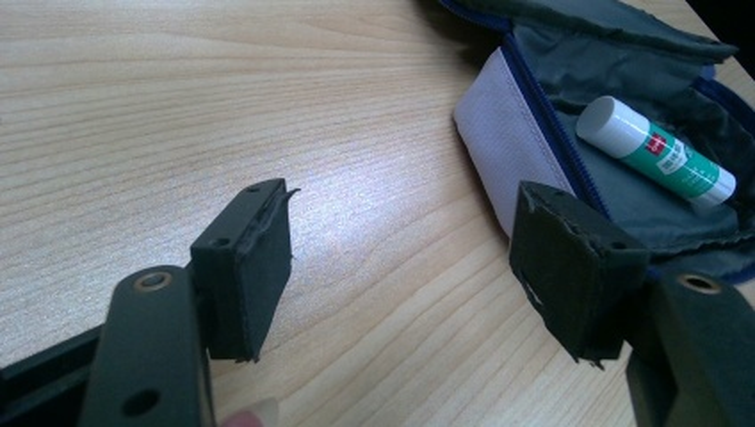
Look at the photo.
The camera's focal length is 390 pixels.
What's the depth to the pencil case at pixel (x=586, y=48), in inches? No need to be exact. 8 inches
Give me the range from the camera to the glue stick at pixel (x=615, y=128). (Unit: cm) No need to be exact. 21 centimetres
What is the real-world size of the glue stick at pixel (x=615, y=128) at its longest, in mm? 102 millimetres
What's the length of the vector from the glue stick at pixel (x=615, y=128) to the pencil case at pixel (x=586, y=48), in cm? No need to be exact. 5 centimetres
